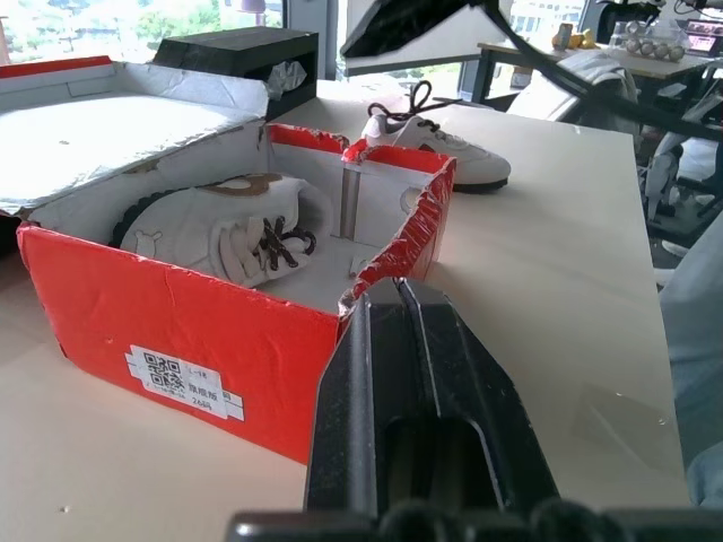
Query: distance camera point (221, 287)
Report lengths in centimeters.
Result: 16 cm or so.
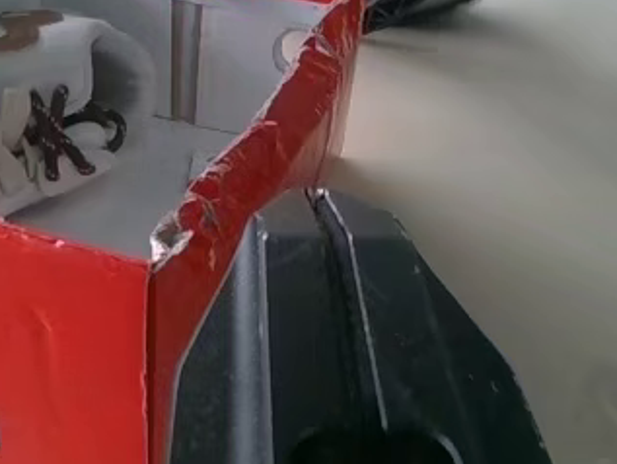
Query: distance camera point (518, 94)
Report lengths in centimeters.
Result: 41 cm or so.
